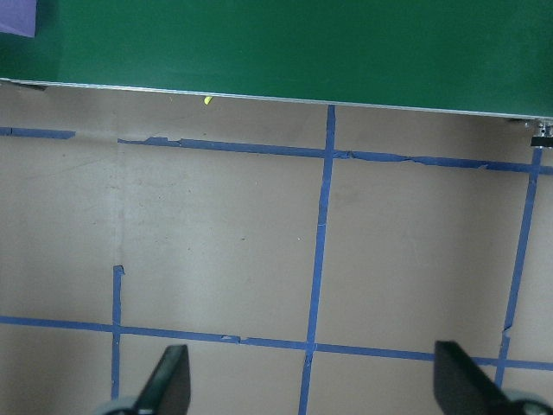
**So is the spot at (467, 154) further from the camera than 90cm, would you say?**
Nope.

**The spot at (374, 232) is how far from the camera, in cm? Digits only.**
48.3

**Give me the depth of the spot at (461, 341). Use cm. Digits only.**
49.9

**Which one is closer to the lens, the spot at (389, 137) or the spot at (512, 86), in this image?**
spot at (512, 86)

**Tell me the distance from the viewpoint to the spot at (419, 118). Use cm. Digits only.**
46.3

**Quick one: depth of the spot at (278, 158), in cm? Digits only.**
47.5

